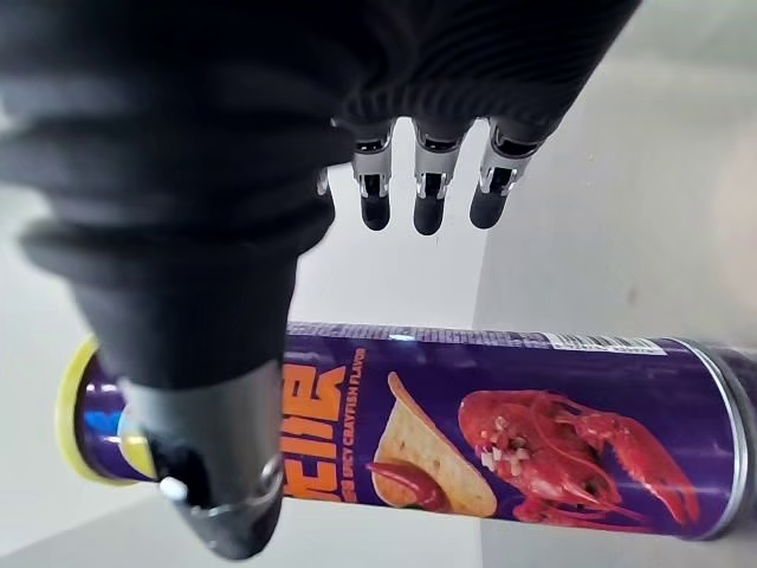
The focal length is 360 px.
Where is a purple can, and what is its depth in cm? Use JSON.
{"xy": [603, 432], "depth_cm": 9.6}
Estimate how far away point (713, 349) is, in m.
0.108
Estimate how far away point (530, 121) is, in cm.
8.4
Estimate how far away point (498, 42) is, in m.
0.060
